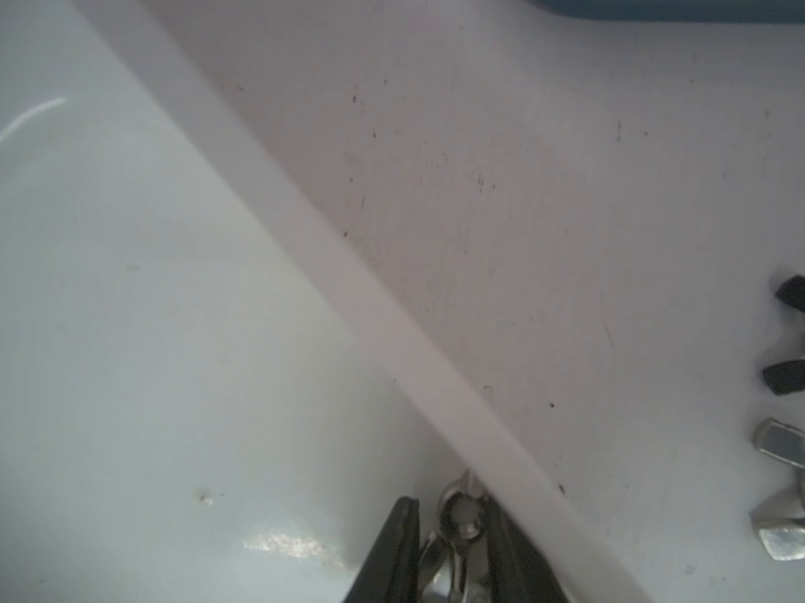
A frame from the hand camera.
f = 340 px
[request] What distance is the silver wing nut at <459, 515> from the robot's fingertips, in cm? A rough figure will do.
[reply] Approximately 1 centimeter.
